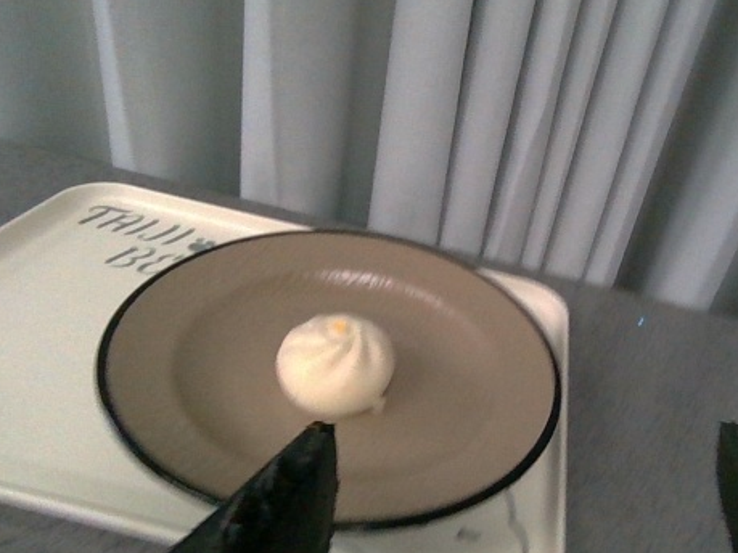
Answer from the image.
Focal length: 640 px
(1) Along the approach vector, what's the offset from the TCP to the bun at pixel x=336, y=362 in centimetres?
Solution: Projected onto the approach axis, the distance from the fingertips to the bun at pixel x=336, y=362 comes to 17.6 cm.
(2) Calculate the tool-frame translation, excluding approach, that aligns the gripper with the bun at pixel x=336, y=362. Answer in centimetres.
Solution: To line the gripper up with the bun at pixel x=336, y=362 in its own frame, it should move 7.0 cm to the left and 11.2 cm down.
